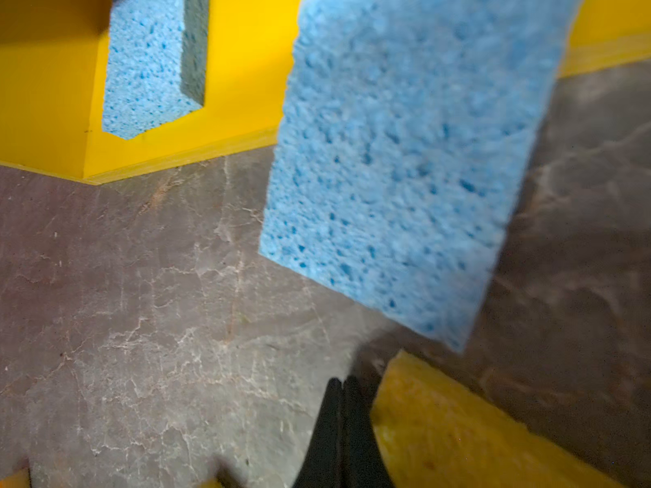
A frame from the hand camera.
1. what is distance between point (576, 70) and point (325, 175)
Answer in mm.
77mm
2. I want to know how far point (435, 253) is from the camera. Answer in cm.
7.5cm
